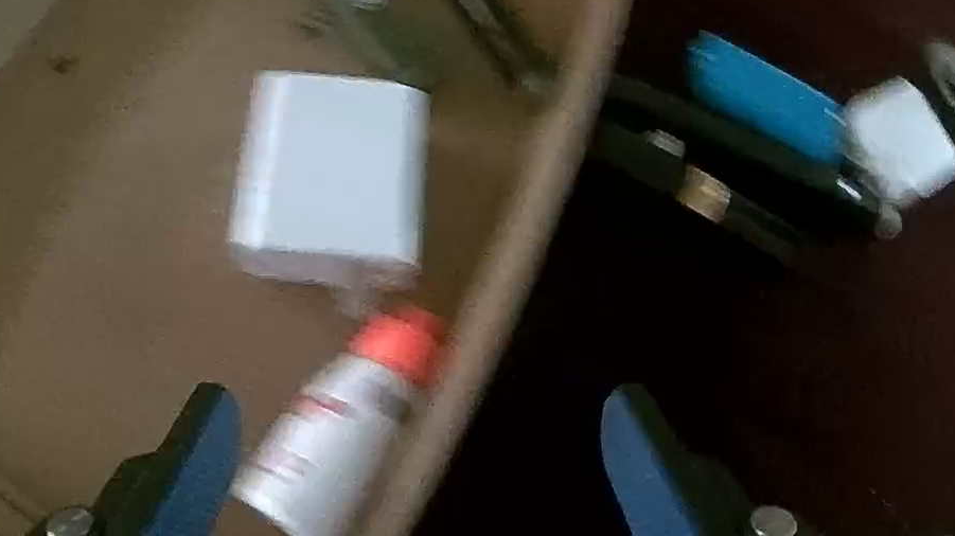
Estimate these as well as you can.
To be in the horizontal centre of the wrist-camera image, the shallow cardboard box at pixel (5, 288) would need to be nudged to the right.
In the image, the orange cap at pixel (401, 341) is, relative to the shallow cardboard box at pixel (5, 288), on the right.
